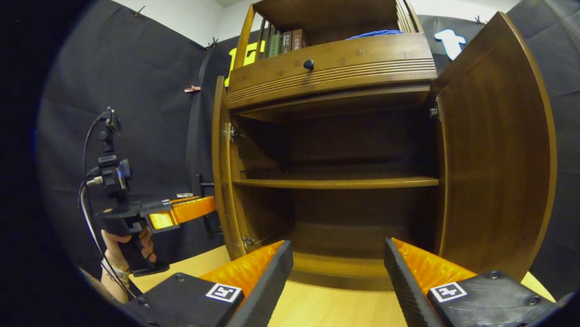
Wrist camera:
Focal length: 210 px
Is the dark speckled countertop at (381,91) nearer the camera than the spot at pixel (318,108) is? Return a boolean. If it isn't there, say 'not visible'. not visible
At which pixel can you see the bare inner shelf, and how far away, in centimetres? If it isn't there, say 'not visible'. (336,183), 44.5 centimetres
